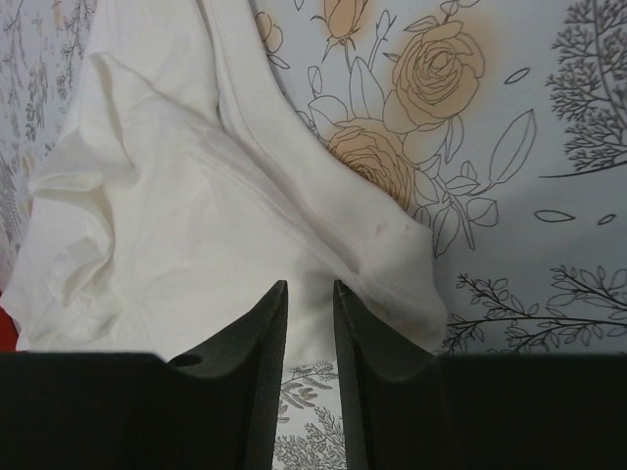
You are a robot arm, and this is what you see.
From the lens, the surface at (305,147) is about 6 inches away.
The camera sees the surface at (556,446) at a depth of 1 inch.
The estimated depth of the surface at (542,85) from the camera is 4 inches.
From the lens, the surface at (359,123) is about 5 inches away.
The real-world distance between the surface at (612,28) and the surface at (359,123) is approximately 3 inches.
